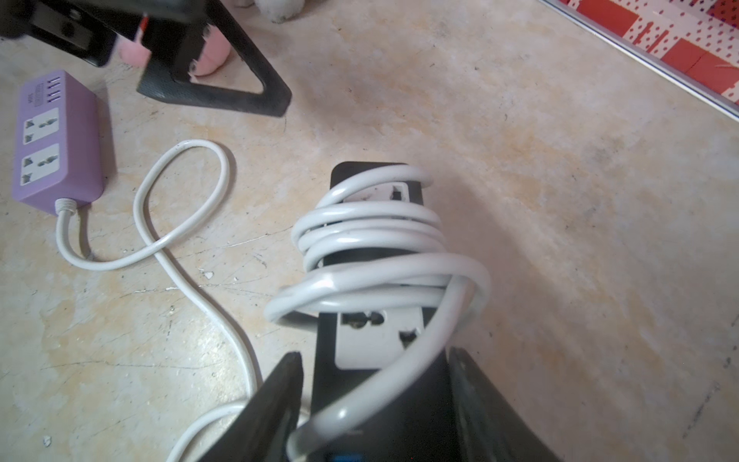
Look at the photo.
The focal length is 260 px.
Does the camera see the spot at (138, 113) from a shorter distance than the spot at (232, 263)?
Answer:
no
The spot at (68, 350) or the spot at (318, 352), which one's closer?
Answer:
the spot at (318, 352)
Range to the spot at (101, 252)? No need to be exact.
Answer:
24 centimetres
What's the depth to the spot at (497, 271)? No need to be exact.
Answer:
20 centimetres
